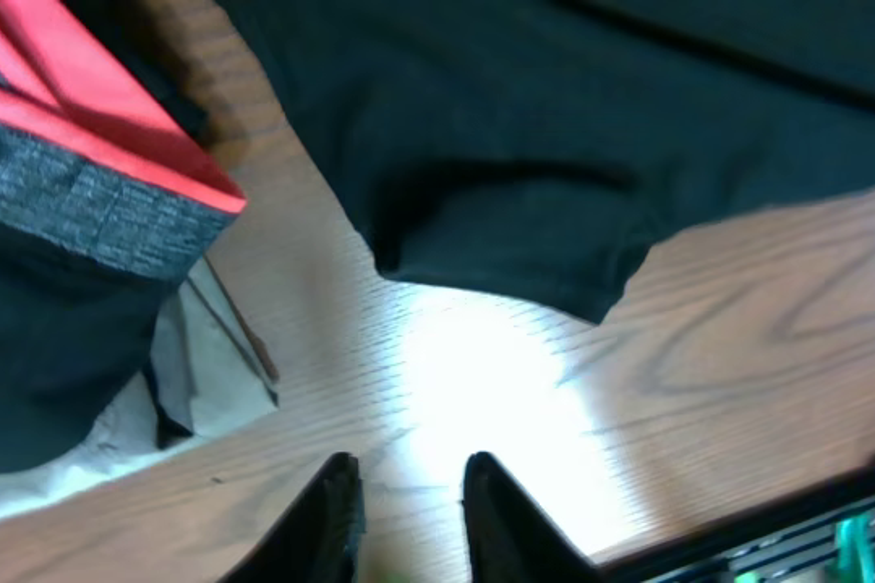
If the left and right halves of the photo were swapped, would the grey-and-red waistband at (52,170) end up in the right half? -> yes
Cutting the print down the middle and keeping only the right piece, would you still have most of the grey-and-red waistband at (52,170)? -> no
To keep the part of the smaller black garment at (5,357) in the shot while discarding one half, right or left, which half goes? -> right
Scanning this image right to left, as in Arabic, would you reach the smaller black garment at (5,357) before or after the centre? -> after
